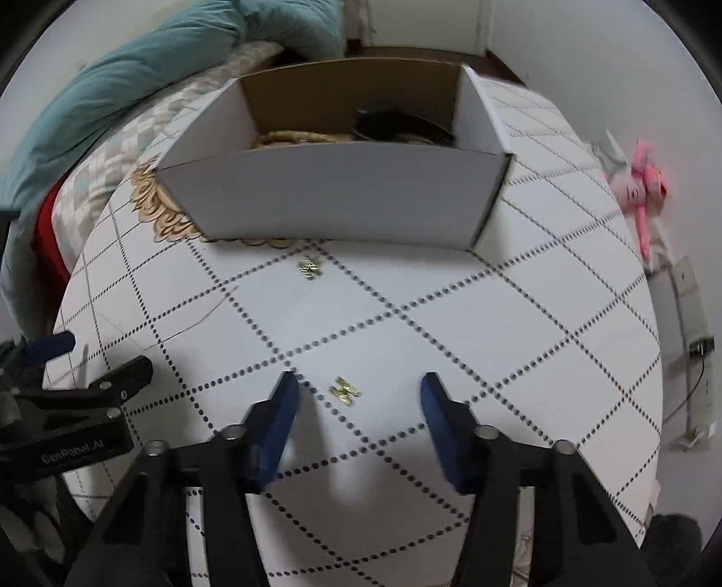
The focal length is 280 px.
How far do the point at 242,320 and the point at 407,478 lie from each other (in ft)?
0.39

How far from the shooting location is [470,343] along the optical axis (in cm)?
13.2

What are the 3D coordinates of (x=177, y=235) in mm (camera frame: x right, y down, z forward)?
(-142, -56, 178)

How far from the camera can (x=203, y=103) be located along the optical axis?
28.8 cm

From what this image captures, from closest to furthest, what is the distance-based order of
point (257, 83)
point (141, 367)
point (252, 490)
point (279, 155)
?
1. point (252, 490)
2. point (279, 155)
3. point (141, 367)
4. point (257, 83)

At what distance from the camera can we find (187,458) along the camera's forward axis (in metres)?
0.06

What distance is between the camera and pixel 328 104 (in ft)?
0.58

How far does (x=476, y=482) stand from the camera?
6.1 centimetres

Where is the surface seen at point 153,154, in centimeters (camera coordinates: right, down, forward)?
(-26.7, -19.7, 24.5)

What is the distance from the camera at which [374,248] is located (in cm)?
15.6

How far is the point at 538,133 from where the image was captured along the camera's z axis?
0.20 m

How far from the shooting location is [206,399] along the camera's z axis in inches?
5.12

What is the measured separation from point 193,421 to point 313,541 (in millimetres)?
91

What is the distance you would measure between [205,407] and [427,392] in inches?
4.55

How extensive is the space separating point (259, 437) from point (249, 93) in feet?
0.78

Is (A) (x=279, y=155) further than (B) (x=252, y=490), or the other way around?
(A) (x=279, y=155)

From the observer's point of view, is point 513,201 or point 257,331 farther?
point 513,201
